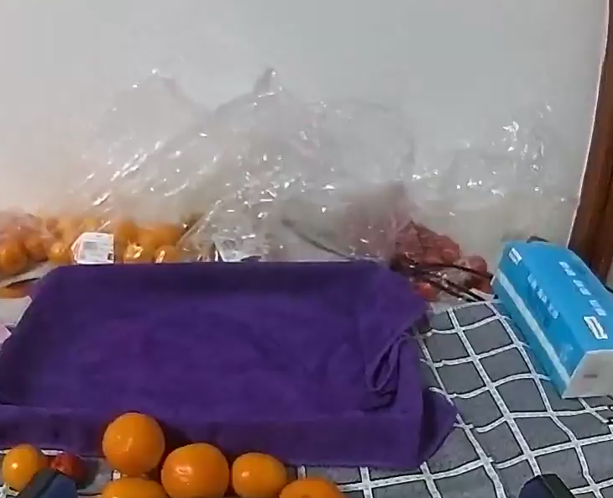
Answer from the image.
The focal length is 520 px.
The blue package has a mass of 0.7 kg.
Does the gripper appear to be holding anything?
No, nothing appears to be held.
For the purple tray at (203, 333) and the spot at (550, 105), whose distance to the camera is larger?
The spot at (550, 105)
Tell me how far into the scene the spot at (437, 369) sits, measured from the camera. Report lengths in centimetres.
41 centimetres
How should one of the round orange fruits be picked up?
Gently, without squeezing hard.
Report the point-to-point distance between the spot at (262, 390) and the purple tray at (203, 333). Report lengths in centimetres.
9 centimetres
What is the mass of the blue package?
0.7 kg
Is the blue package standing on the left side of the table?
No, it's on the right.
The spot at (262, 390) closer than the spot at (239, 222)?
Yep
